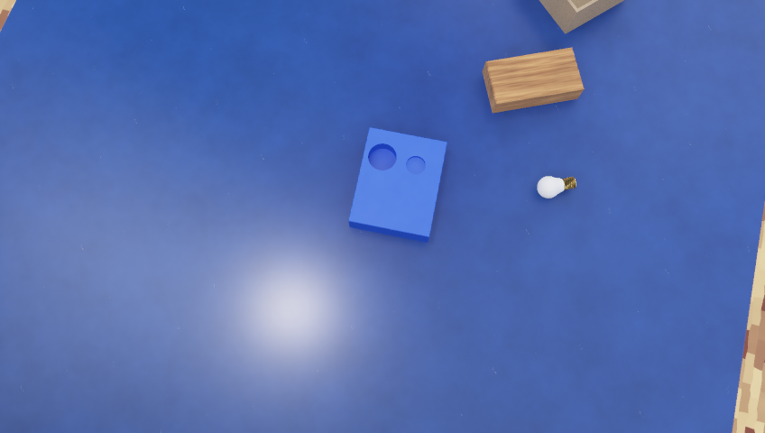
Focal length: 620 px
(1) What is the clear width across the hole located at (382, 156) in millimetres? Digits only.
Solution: 31
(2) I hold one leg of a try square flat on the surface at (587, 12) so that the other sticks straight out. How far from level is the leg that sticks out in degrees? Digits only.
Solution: 0
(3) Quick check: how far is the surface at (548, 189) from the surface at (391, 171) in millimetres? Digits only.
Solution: 173
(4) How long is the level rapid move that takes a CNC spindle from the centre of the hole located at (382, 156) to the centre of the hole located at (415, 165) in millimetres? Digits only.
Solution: 38
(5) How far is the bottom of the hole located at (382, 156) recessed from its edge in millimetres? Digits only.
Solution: 15
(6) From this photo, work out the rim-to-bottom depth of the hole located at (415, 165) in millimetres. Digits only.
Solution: 4
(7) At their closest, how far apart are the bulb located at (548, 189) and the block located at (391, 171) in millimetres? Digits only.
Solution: 108
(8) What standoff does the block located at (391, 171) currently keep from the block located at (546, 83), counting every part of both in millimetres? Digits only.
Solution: 73
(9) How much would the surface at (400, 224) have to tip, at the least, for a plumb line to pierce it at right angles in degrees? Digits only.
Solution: 0
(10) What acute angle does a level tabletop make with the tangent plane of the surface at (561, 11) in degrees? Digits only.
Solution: 90
